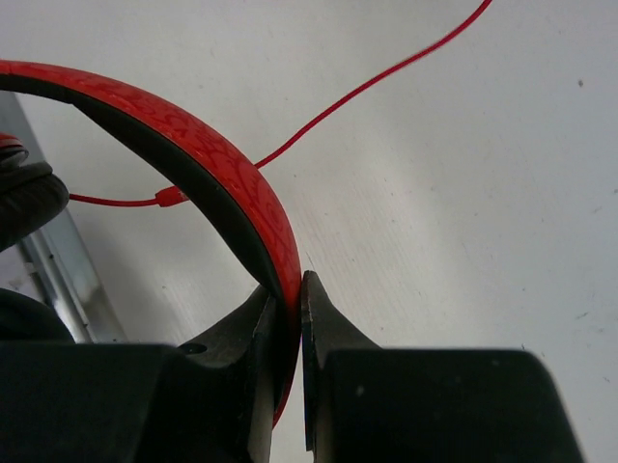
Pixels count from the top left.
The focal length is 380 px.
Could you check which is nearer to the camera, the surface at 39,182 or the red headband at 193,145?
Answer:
The red headband at 193,145 is nearer.
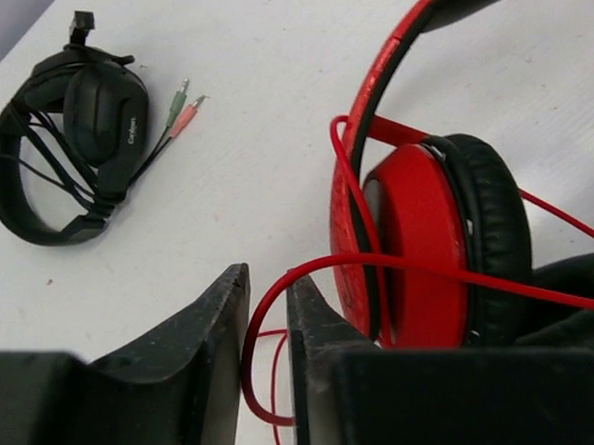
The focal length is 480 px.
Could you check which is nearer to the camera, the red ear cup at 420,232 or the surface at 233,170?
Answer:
The red ear cup at 420,232 is nearer.
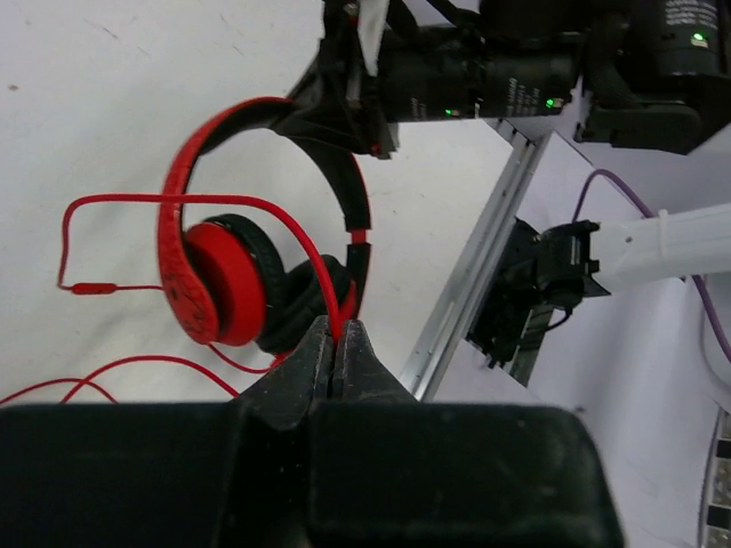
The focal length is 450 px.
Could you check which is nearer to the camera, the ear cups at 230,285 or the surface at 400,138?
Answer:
The ear cups at 230,285 is nearer.
